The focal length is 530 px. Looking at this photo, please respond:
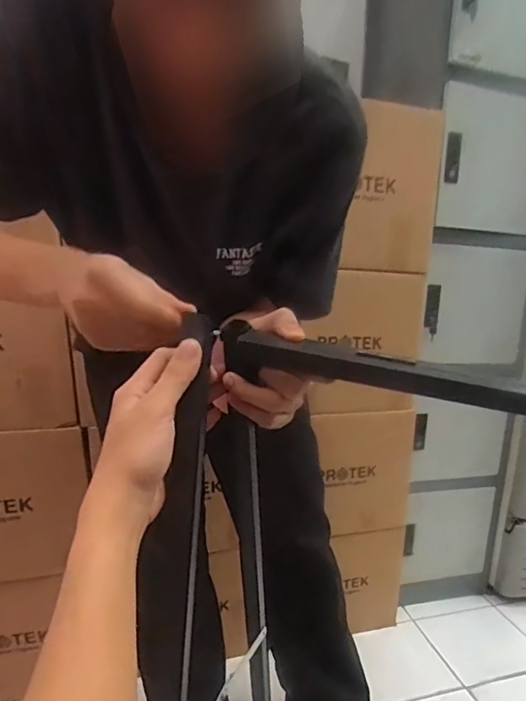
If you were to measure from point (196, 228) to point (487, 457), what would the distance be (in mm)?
1153

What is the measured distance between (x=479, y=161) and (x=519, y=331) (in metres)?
0.490

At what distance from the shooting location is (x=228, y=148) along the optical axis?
660 millimetres

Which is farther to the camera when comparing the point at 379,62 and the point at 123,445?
the point at 379,62

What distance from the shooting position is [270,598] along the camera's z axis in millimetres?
1039

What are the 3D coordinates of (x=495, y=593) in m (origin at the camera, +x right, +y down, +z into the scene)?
(0.757, 0.788, 1.515)

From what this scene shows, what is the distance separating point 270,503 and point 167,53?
73.1 centimetres

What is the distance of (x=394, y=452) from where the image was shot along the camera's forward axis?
137.5 centimetres

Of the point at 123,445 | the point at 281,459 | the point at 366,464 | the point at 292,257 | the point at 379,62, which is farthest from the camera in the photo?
the point at 379,62

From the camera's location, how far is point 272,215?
680 mm

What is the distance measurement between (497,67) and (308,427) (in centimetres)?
108.8

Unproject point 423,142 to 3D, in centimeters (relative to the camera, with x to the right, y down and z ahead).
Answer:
(35.3, -43.6, 120.8)

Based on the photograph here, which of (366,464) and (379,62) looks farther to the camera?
(379,62)

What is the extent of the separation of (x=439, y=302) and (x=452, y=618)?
961mm

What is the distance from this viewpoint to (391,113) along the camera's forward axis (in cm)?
118.2

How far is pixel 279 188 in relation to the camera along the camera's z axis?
0.665 metres

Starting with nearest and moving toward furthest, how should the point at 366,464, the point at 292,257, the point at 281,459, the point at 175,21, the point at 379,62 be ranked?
the point at 175,21
the point at 292,257
the point at 281,459
the point at 366,464
the point at 379,62

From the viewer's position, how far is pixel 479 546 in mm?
1506

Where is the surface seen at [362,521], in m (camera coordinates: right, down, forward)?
(0.285, 0.491, 1.418)

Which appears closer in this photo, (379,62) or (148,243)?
(148,243)

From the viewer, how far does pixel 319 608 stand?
1.002m

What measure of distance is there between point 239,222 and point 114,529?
0.448 meters

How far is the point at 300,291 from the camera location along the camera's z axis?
704 millimetres
